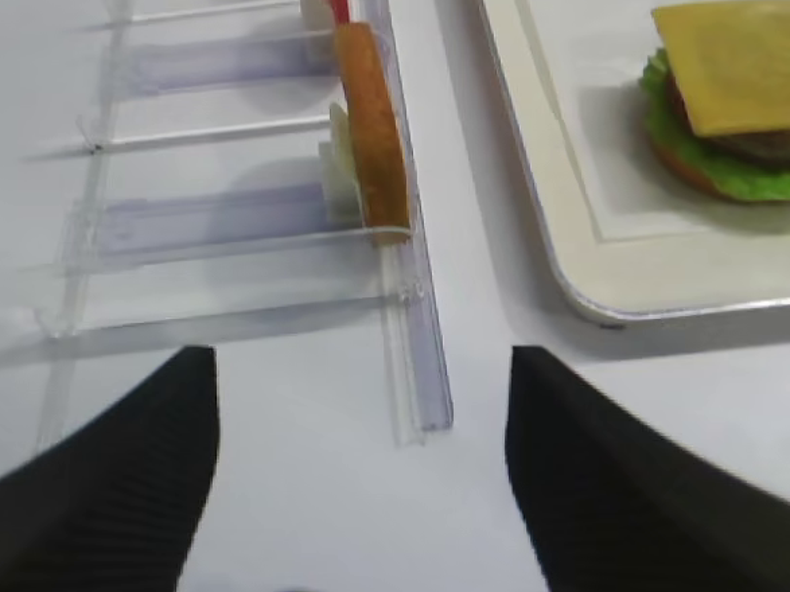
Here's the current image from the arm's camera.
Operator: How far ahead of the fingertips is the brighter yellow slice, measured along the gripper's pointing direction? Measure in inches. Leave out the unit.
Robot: 8.9
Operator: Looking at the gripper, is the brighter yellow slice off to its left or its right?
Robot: right
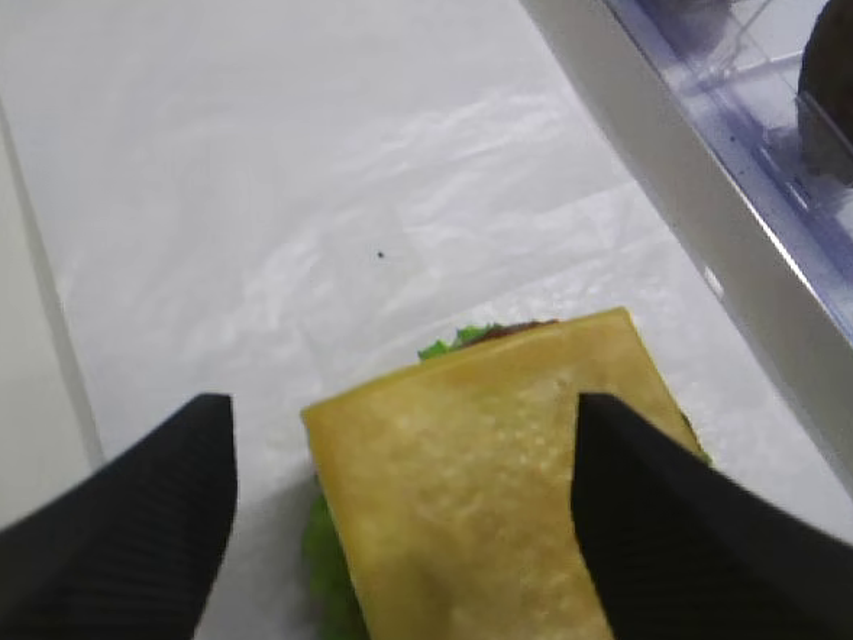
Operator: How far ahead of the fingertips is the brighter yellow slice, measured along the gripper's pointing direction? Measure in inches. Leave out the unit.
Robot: 1.2
